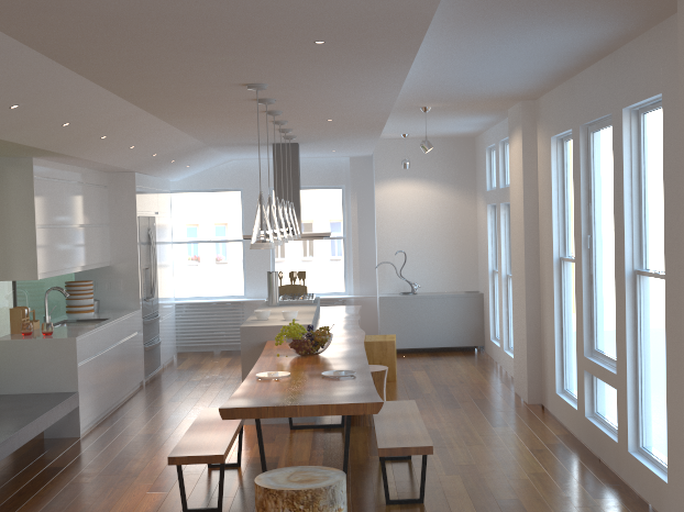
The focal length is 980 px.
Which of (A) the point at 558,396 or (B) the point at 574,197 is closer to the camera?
(B) the point at 574,197

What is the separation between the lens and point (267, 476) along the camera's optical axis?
5.00m

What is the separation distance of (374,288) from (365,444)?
5728 mm

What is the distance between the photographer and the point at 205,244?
13155 mm

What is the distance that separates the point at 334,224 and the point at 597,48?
295 inches

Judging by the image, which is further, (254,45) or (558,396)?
(558,396)

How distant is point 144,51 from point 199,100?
1.92 m

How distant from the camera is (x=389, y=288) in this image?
41.1ft

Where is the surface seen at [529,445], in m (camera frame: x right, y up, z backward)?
(1.38, -1.40, -7.10)

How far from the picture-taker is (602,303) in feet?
22.3

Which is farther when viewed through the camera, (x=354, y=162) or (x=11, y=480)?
(x=354, y=162)

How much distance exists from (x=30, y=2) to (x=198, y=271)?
9618 mm

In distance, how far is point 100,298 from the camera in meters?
10.5

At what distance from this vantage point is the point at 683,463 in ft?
16.3

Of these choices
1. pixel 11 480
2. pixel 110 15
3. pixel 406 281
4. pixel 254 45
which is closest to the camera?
pixel 110 15

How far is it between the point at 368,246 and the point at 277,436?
5.52 metres

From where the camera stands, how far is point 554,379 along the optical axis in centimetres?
806

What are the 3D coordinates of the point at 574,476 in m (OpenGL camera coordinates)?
(1.50, -1.43, -6.21)

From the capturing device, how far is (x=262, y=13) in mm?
3902

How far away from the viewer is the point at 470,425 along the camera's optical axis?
25.8ft

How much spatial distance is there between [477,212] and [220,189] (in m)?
3.44

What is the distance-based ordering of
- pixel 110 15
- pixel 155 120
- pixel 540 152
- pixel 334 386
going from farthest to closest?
1. pixel 540 152
2. pixel 155 120
3. pixel 334 386
4. pixel 110 15

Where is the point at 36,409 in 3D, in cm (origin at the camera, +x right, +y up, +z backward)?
(-224, -113, -730)
